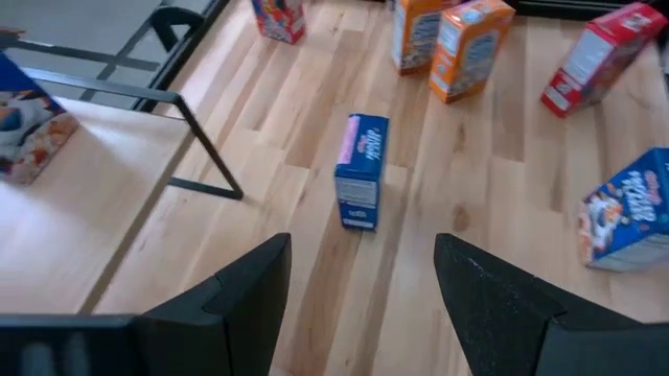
How far forward must the end effector still travel before its fingertips draw level with the upright blue box at column 361, row 187?

19.6 cm

